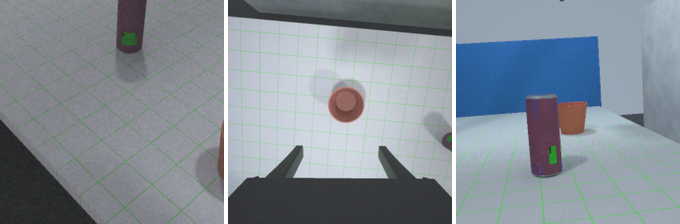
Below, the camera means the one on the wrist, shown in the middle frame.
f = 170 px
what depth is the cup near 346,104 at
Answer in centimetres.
about 49.4 centimetres
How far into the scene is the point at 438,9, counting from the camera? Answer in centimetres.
about 77.8 centimetres
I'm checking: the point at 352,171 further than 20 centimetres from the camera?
yes
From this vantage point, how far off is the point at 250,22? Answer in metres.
about 0.464 metres
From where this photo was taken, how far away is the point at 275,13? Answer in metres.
about 1.040 metres
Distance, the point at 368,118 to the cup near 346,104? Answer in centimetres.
about 7.9 centimetres
